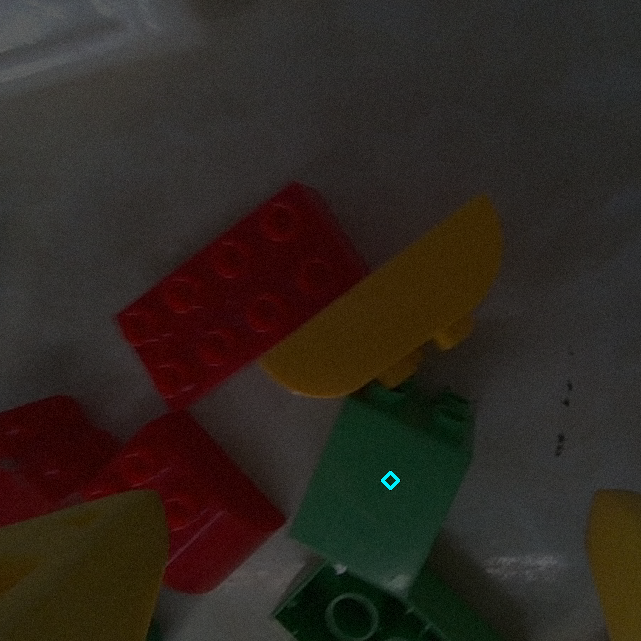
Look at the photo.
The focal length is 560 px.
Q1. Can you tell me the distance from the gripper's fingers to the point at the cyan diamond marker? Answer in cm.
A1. 3.3 cm

